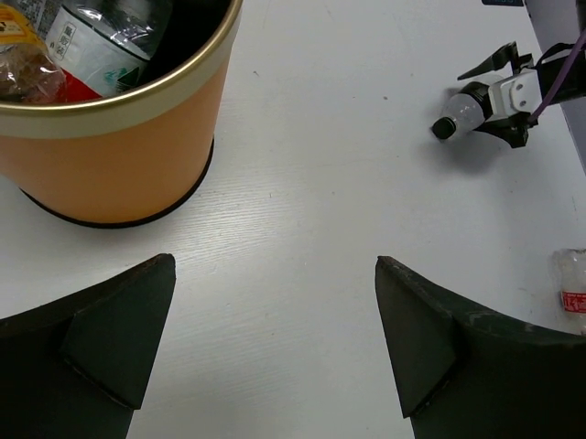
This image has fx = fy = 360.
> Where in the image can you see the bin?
[111, 155]
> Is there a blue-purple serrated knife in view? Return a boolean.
False
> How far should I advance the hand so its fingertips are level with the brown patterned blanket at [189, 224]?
Not in frame.
